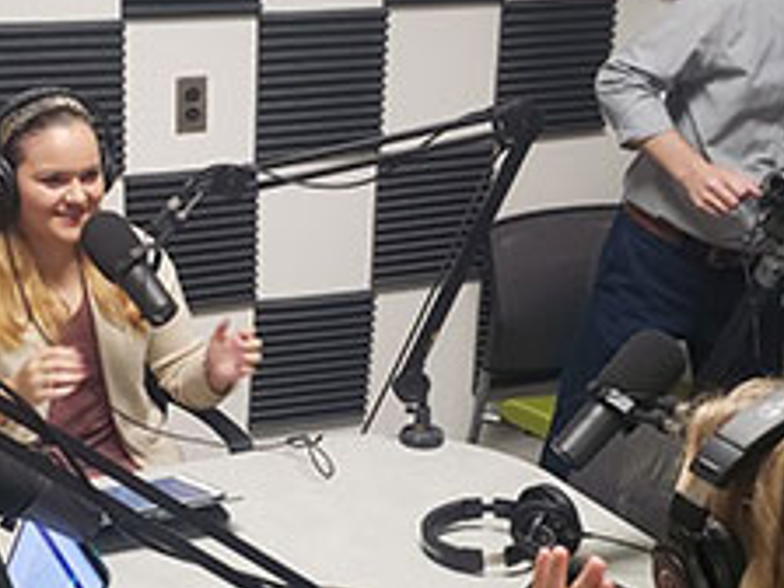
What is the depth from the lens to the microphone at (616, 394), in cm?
187.1
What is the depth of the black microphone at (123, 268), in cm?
193.8
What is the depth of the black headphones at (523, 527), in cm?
213.3
